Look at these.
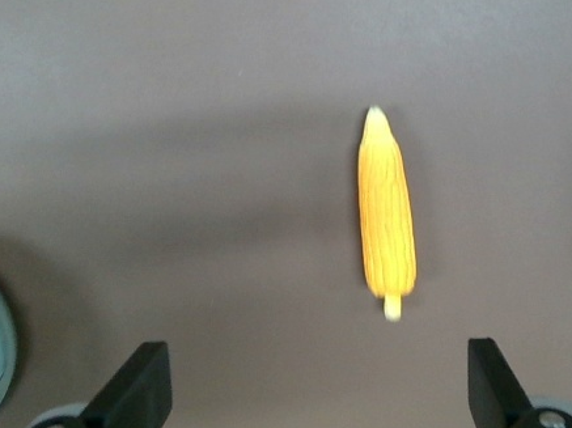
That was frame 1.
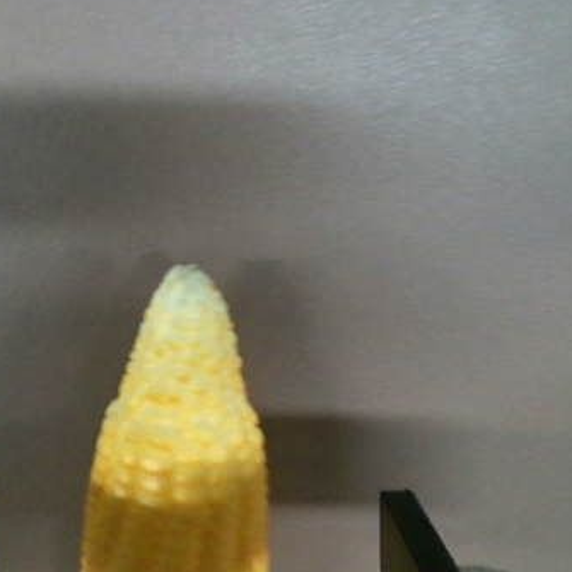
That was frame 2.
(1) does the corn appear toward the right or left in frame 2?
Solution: left
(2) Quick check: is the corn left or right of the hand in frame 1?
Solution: right
